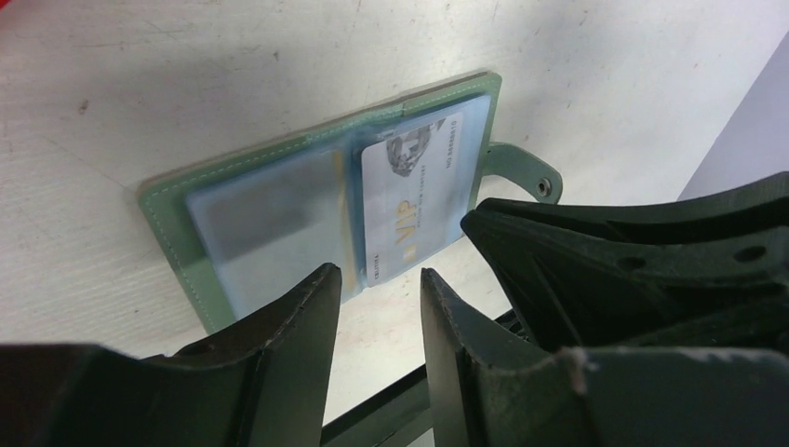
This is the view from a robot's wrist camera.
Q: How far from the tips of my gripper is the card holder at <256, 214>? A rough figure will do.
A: around 5 cm
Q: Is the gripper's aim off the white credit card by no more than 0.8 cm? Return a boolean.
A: false
